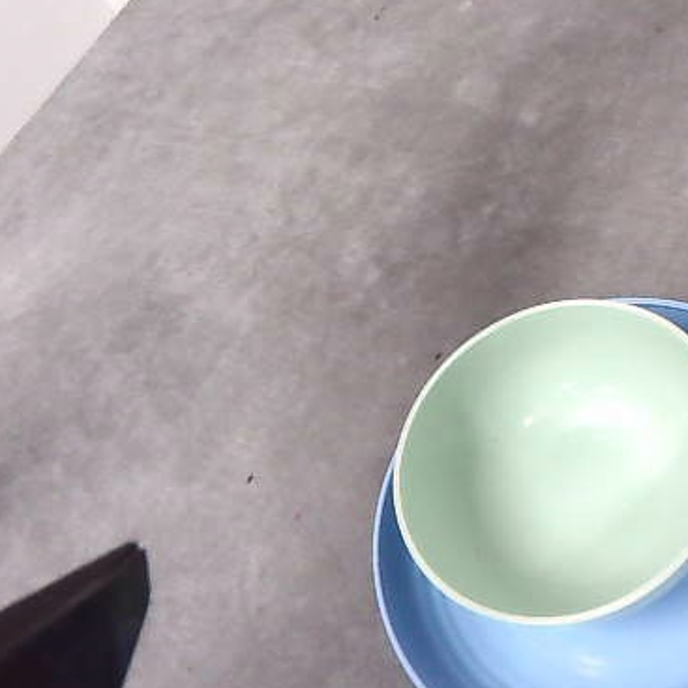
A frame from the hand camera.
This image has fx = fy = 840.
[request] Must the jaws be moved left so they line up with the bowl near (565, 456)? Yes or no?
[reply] no
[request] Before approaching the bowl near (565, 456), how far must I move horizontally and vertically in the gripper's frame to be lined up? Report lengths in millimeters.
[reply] 48 millimeters to the right; 103 millimeters down
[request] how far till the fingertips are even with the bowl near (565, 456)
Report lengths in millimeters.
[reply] roughly 234 millimeters
